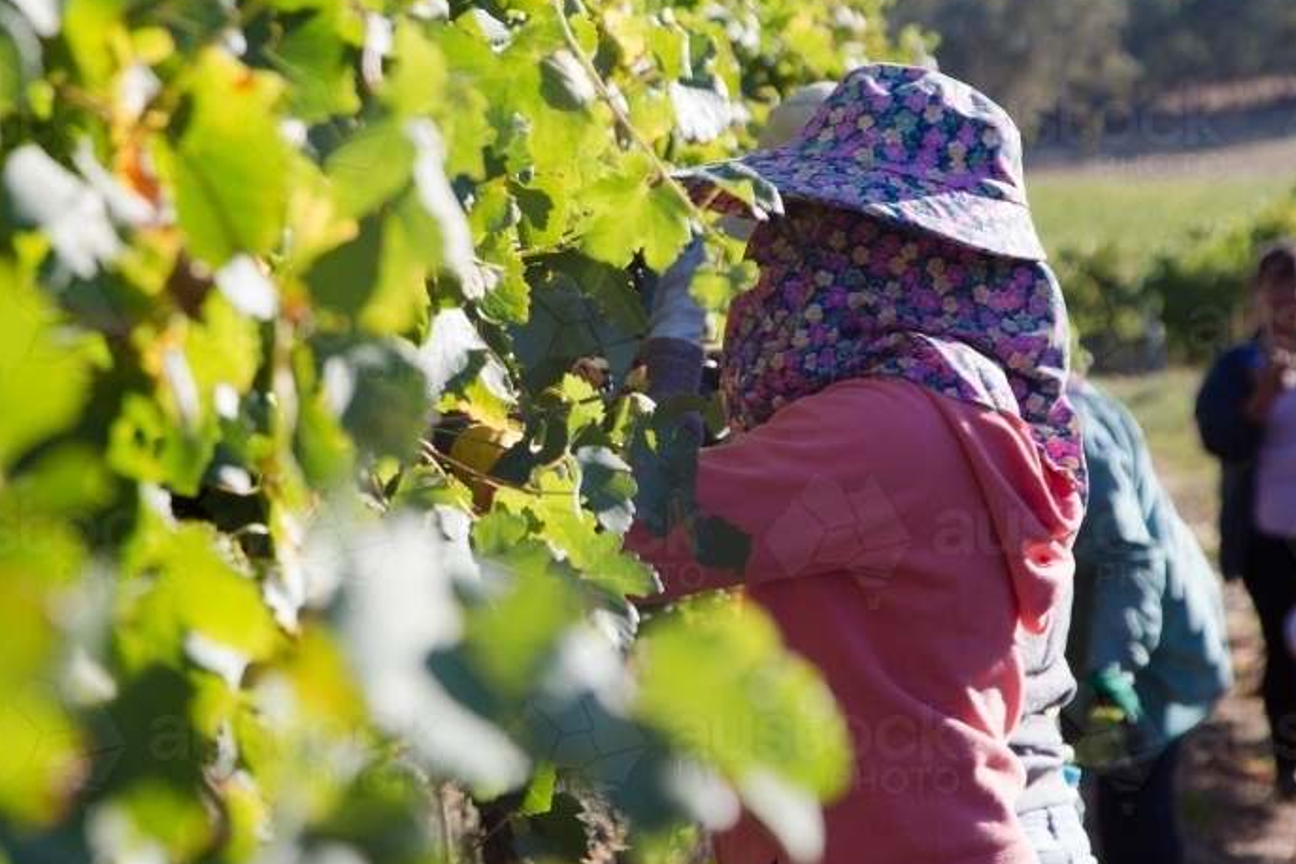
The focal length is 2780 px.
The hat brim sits 9 ft from the camera.
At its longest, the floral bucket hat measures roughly 1 ft.
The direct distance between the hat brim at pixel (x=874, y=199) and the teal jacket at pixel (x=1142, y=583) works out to 5 ft.
